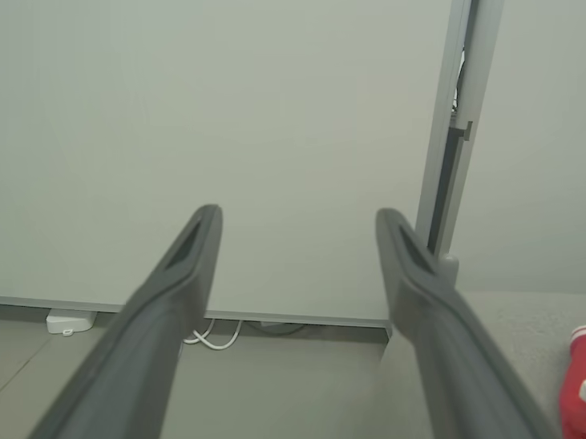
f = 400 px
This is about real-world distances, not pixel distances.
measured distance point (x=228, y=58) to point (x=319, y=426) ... 65 centimetres
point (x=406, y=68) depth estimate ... 62 centimetres
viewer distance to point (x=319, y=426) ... 70 centimetres
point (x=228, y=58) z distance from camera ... 63 centimetres
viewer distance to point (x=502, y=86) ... 62 centimetres
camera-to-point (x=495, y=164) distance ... 68 centimetres
